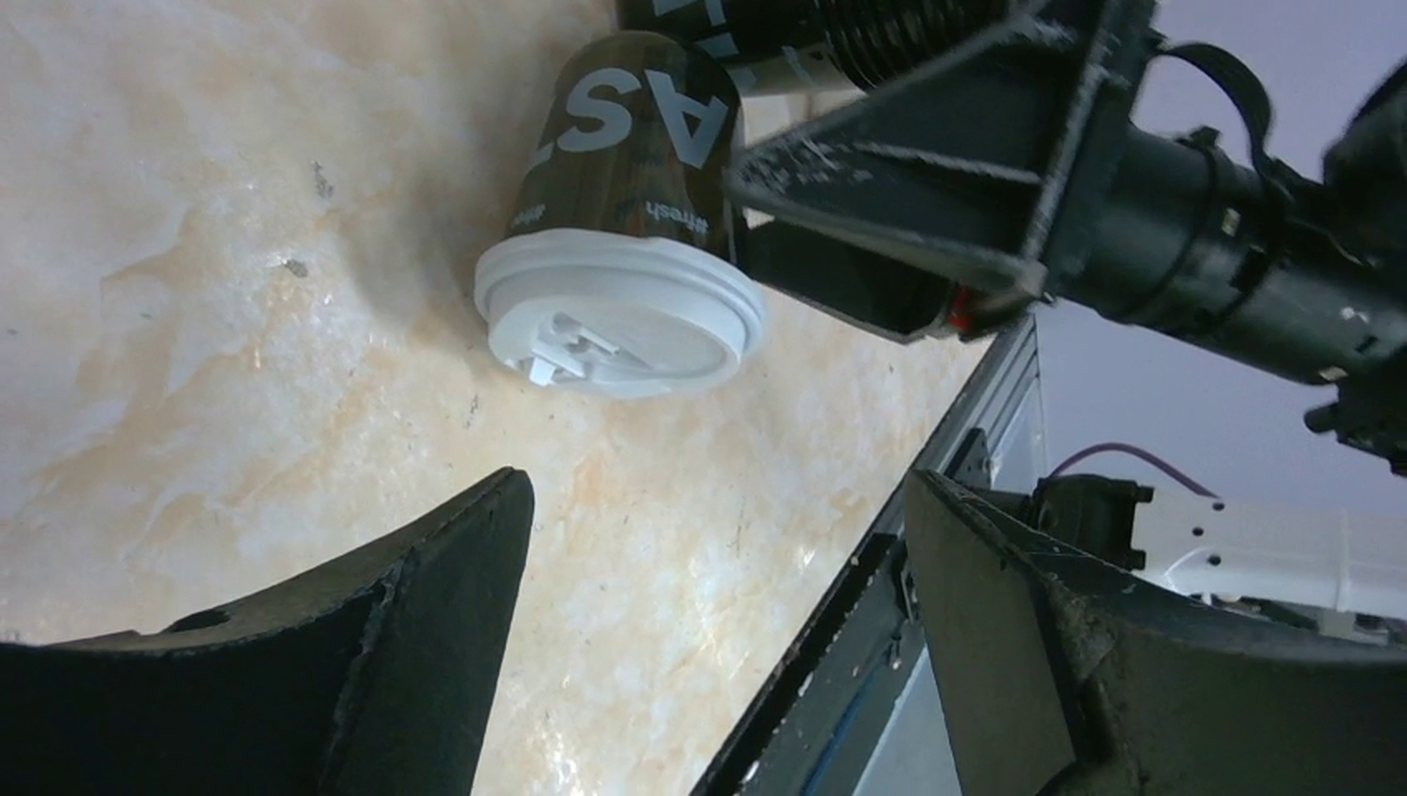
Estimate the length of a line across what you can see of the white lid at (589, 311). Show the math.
Physical size ≈ 8.6 cm
Edge pixels: (475, 299), (763, 331)
Size in the image = √((763 - 475)² + (331 - 299)²) = 290 px
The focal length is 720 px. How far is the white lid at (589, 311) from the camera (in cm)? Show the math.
Distance = focal length · physical size / size in the image = 720 · 8.6 / 290 = 21.4 cm
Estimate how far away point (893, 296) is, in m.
0.283
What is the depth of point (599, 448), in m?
0.288
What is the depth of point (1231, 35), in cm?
59.0
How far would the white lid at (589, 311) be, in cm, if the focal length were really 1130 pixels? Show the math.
Distance = focal length · physical size / size in the image = 1130 · 8.6 / 290 = 33.5 cm
